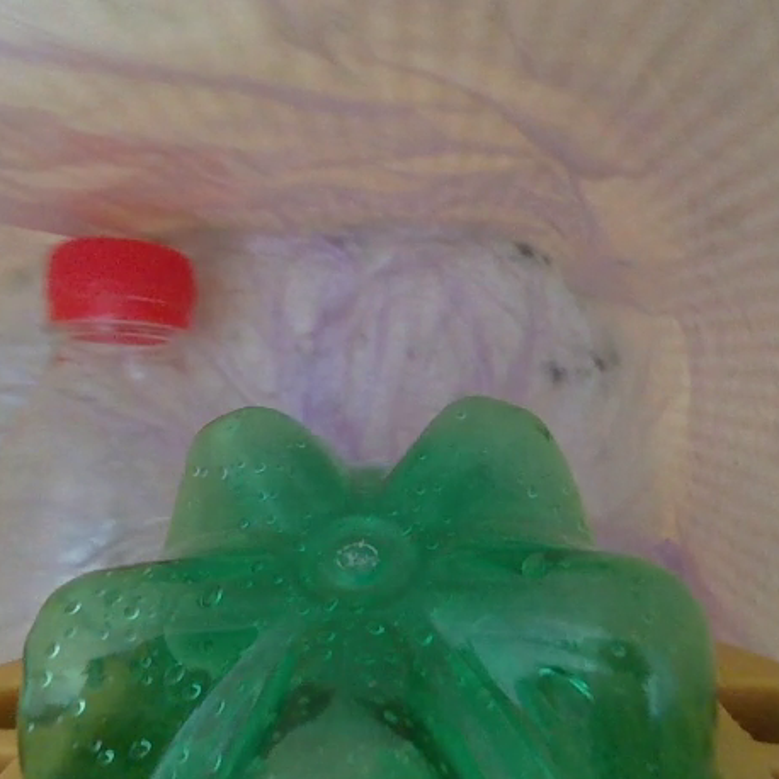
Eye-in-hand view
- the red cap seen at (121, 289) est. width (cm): 3.2
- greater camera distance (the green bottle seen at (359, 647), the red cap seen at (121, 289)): red cap
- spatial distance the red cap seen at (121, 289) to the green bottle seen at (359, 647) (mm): 108
